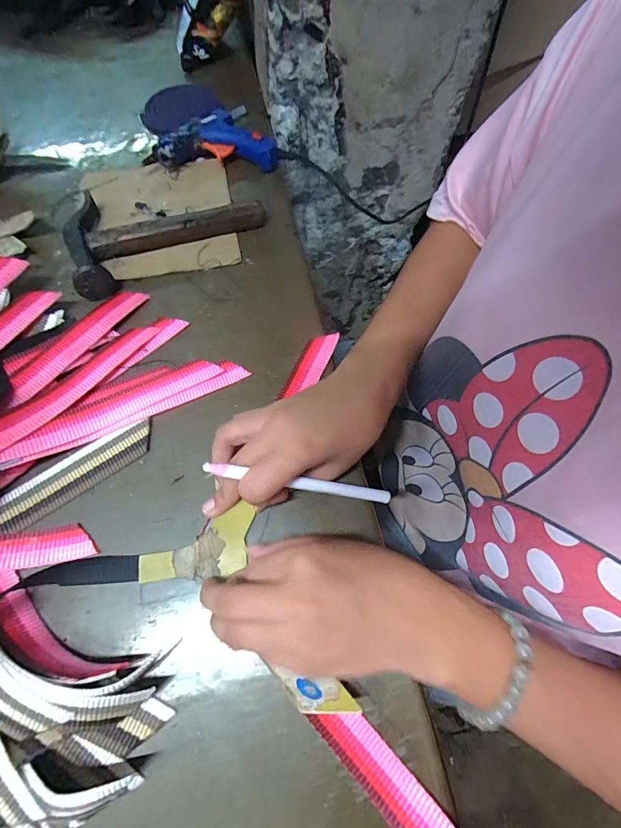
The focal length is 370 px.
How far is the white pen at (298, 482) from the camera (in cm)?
25.4
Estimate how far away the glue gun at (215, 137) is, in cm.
41.6
